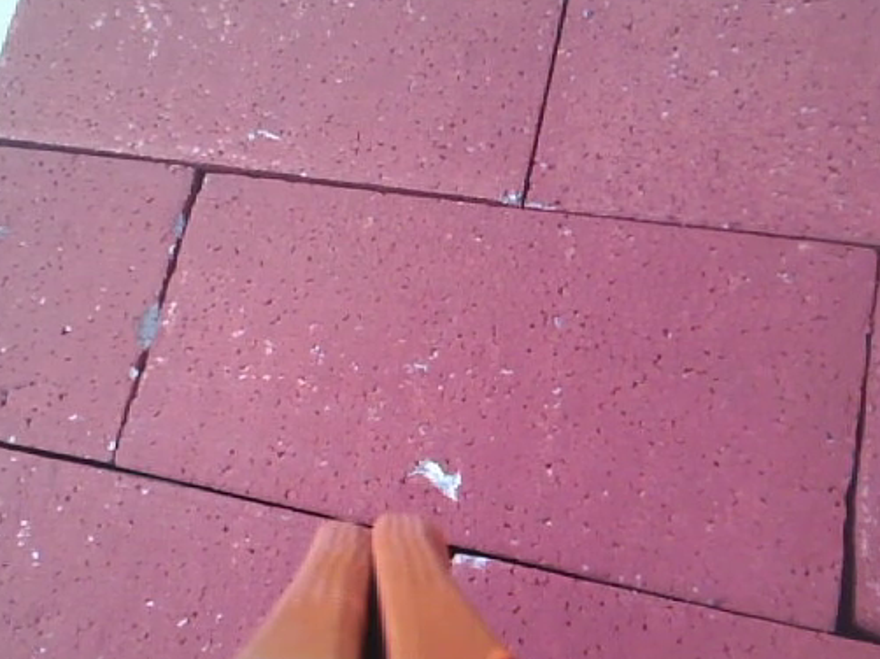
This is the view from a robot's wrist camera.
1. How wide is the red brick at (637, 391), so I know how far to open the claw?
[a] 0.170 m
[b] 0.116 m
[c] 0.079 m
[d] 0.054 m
b
